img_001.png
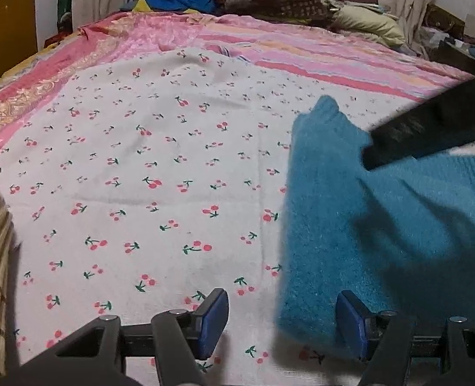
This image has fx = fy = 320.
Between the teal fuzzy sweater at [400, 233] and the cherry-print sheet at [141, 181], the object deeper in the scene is the cherry-print sheet.
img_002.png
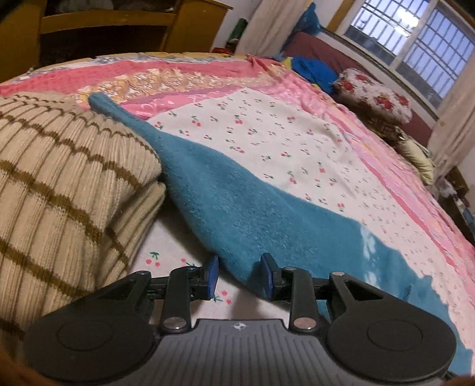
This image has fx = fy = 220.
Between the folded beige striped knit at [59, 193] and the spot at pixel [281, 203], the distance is 17.1 cm.
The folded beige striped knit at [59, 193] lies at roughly 6.3 cm from the camera.
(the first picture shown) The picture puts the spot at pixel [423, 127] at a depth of 12.4 cm.
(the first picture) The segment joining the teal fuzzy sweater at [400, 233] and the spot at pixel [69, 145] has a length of 34.2 cm.
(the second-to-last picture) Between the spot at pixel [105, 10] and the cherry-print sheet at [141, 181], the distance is 208.5 cm.
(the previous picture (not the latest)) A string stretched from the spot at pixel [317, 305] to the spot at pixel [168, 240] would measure 11.7 cm.
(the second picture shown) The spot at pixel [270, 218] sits 18.3 cm from the camera.
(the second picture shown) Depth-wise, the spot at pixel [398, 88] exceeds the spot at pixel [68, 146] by 137.0 cm.
